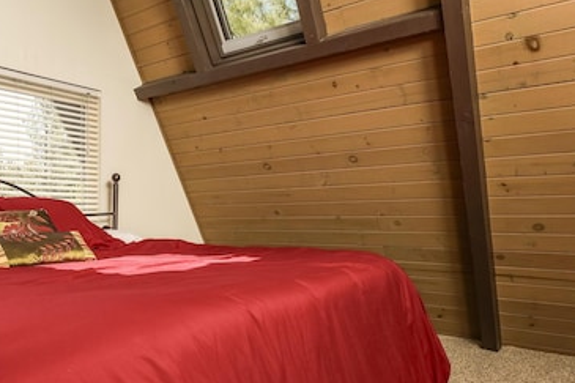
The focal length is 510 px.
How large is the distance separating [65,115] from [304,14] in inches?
61.7

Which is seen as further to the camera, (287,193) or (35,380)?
(287,193)

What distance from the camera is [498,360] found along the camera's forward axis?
2720 millimetres

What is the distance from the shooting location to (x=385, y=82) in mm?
2598

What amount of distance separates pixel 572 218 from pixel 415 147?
754mm

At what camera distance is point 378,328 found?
1717 millimetres

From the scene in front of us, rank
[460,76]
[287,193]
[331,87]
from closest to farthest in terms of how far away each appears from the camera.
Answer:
[460,76] → [331,87] → [287,193]

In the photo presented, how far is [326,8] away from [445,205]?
1.17 m

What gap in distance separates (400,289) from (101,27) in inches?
99.3

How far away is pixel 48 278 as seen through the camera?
1.48 metres

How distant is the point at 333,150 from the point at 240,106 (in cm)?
63

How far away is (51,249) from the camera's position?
6.31ft

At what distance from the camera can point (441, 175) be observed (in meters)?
2.70

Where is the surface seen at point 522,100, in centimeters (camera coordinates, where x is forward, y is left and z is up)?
(233, -98, 38)

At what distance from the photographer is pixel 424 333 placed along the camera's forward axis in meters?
1.95

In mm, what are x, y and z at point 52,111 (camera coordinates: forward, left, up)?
(2940, 1423, 488)

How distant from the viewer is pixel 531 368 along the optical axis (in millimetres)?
2603

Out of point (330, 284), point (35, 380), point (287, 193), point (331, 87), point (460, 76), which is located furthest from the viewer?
point (287, 193)

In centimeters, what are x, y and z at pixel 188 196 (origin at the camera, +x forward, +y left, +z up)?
(374, 75, -4)

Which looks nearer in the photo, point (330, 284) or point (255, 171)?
point (330, 284)

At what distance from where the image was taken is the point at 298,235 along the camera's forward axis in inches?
133

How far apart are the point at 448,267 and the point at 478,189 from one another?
1.98 ft

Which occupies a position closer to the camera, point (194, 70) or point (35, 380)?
point (35, 380)
